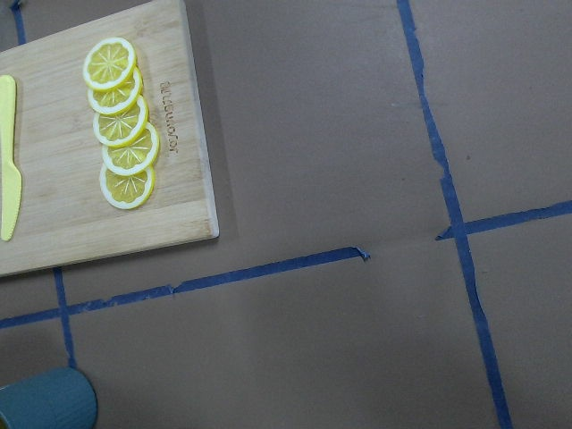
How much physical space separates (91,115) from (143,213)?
0.117 meters

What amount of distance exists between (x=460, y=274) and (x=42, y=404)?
14.97 inches

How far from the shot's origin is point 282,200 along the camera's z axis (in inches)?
15.08

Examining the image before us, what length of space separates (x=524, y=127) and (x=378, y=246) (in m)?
0.154

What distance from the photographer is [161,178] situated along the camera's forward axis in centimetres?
39.5

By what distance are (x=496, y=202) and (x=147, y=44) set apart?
1.166 feet

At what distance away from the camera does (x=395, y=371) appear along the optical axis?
0.353 m

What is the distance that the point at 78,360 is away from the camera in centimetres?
42.4

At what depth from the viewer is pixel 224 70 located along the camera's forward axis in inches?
15.87

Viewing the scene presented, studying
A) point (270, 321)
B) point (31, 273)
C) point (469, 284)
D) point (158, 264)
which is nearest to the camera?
point (469, 284)

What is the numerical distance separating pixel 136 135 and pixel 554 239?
1.233ft

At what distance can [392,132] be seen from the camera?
0.364 meters

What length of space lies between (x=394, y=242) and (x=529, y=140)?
0.137 meters

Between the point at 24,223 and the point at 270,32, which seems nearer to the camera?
the point at 270,32

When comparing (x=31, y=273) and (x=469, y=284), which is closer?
(x=469, y=284)

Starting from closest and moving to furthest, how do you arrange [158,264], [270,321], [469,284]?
[469,284], [270,321], [158,264]

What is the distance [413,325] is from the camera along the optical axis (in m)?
0.351

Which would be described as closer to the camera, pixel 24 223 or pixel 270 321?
pixel 270 321

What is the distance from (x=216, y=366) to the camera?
0.390 metres

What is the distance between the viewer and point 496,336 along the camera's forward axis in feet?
1.103

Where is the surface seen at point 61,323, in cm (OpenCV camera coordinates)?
(-23.6, 11.6, 43.1)

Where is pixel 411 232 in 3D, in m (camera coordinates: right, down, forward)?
(0.107, 0.017, 0.356)

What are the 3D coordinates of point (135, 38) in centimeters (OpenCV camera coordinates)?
(-15.1, -17.4, 41.1)
